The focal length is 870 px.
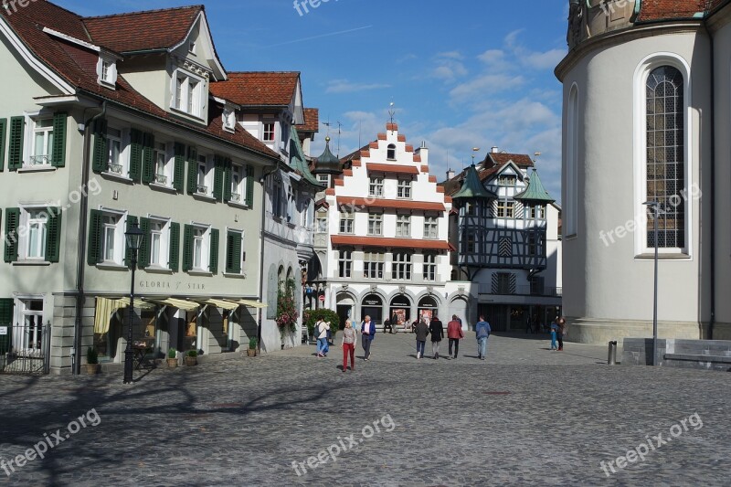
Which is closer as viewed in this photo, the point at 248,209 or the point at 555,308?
the point at 248,209

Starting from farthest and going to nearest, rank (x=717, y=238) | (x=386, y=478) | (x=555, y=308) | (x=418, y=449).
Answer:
1. (x=555, y=308)
2. (x=717, y=238)
3. (x=418, y=449)
4. (x=386, y=478)

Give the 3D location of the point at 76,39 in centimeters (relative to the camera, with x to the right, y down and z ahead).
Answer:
(-814, -574, 2445)

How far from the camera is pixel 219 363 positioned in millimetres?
27766

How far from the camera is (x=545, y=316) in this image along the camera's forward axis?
7406 centimetres

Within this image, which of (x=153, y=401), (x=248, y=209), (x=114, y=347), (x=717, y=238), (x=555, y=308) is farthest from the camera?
(x=555, y=308)

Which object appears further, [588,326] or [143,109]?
[588,326]

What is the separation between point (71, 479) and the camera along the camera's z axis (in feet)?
31.4

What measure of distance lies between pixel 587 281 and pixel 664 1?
14.2 meters

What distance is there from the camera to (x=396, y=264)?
6531 cm

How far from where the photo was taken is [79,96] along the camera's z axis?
22.1m

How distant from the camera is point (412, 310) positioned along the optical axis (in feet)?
214

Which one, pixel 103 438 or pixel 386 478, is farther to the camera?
pixel 103 438

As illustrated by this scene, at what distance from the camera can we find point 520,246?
72375mm

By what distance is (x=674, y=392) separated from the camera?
1953 centimetres

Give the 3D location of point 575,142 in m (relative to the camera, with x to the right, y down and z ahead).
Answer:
(11.24, -5.44, 46.56)

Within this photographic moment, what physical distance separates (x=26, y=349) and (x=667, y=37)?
32.1m

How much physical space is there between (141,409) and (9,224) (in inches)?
386

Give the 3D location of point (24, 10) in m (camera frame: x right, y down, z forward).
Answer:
(-9.93, -6.78, 25.27)

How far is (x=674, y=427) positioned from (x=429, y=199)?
52260 millimetres

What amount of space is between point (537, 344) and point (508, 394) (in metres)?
25.7

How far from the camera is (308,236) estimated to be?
43.0 m

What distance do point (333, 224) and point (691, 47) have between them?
1193 inches
